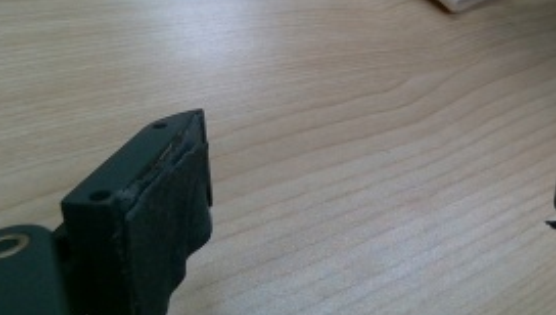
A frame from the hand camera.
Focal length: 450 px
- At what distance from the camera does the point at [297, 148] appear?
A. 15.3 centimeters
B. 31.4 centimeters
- A.
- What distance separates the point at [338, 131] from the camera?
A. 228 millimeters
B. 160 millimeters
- B.
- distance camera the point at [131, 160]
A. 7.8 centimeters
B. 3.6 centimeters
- A.
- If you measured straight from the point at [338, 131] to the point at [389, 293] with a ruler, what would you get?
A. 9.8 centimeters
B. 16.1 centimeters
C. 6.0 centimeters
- C.
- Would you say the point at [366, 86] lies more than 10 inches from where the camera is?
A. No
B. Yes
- A.
